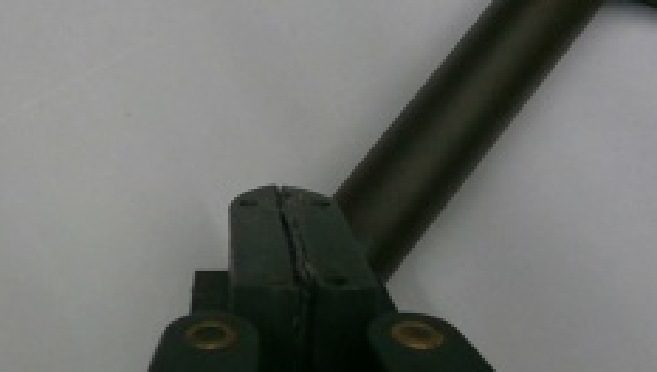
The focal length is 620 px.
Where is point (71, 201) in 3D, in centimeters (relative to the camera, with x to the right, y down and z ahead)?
(-5.7, 0.3, 12.9)

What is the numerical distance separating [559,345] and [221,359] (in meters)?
0.09

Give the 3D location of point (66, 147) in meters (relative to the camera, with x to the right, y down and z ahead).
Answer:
(-0.059, -0.009, 0.132)

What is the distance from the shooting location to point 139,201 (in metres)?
0.13

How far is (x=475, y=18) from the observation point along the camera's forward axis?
147 mm

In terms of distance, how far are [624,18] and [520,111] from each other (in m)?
0.03

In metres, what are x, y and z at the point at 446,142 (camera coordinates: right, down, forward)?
(0.020, -0.008, 0.115)

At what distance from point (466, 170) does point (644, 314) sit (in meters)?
0.05

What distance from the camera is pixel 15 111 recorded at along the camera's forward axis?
5.23 inches

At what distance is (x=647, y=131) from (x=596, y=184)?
17 millimetres

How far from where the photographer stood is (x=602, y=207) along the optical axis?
0.14 m

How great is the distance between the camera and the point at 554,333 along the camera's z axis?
132 millimetres

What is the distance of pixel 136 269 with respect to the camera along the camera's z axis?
127 millimetres

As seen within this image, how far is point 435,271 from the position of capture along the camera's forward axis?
0.436ft

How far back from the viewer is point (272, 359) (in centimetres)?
7.5

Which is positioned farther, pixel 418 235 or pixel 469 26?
pixel 469 26

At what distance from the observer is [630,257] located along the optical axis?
13.7cm

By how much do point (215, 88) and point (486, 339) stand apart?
3.10 inches

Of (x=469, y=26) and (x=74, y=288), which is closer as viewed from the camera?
(x=74, y=288)

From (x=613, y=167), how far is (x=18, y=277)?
130mm
